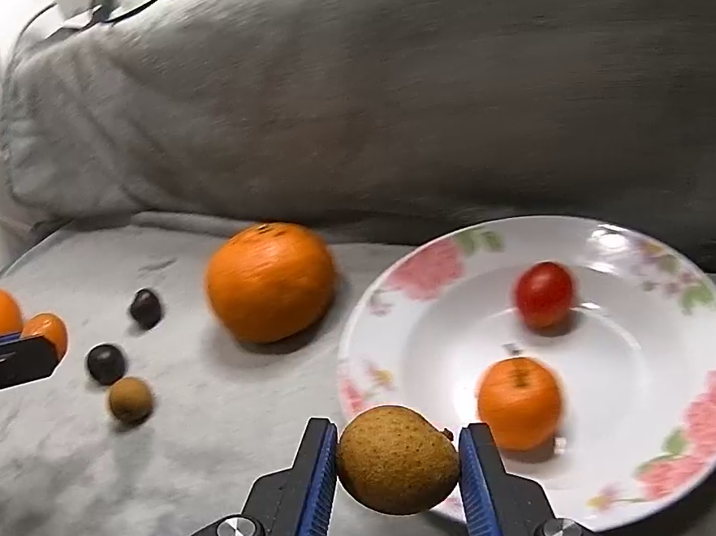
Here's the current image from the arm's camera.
Width-wise, the small red tomato-like fruit at [544, 289] comes in at 1.2 in.
From the lens, the small red tomato-like fruit at [544, 289] is about 9.0 in away.
Of the rough tan-brown round fruit at [399, 465] and the white flower-patterned plate, nearest the camera position is the rough tan-brown round fruit.
For the rough tan-brown round fruit at [399, 465], the width is 1.1 in.
